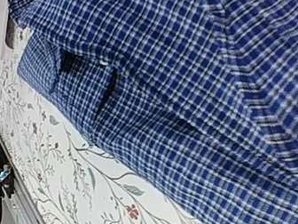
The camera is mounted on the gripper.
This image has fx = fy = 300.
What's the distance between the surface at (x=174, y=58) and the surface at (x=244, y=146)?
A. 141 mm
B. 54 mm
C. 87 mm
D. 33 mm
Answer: B
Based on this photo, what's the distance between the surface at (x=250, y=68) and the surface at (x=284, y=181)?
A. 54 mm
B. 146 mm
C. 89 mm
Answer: A
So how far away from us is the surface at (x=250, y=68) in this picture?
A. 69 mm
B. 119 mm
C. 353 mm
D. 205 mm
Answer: B
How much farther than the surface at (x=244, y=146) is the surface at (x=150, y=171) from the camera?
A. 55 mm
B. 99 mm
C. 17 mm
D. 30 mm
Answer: D
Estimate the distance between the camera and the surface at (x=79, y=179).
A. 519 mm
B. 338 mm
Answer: B
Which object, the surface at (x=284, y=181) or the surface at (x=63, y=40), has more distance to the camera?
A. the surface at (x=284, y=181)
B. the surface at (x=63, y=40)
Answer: B
